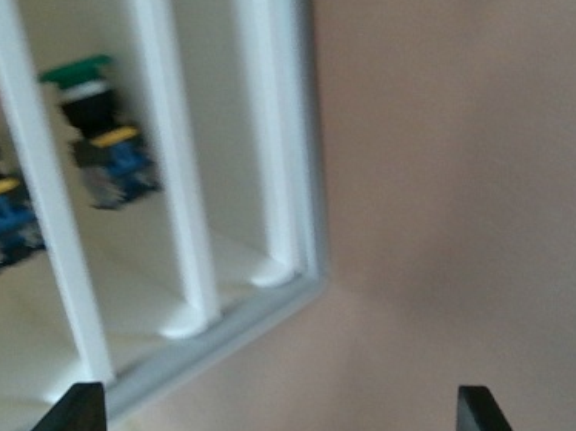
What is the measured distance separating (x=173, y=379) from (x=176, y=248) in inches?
2.78

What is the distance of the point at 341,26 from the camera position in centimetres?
30.7

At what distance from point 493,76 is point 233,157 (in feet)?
0.582

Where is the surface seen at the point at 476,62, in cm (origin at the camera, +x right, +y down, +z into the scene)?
(8.3, -6.7, 25.6)

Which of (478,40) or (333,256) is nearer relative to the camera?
(478,40)

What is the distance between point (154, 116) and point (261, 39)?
0.072 meters

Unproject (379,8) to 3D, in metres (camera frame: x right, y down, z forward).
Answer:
(0.045, -0.101, 0.285)

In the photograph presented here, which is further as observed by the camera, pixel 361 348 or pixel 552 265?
pixel 361 348

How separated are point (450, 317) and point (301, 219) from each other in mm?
106

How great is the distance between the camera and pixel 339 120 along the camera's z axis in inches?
13.09

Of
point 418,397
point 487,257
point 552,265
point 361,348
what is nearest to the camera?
point 552,265

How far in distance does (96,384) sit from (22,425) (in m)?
0.167

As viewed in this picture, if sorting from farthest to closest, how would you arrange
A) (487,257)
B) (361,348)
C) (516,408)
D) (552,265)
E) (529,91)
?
(361,348) → (516,408) → (487,257) → (552,265) → (529,91)

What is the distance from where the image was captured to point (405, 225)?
323 millimetres

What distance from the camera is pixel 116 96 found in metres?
0.314

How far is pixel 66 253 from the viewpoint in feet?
0.890

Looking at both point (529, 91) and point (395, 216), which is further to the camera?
point (395, 216)

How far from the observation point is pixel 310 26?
32.3 cm

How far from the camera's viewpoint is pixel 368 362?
0.392 m

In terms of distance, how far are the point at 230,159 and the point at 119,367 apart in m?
0.140

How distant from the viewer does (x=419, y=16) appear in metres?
0.269

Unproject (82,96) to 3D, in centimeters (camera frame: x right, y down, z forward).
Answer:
(-10.3, -6.0, 30.3)

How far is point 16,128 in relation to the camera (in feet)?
0.790
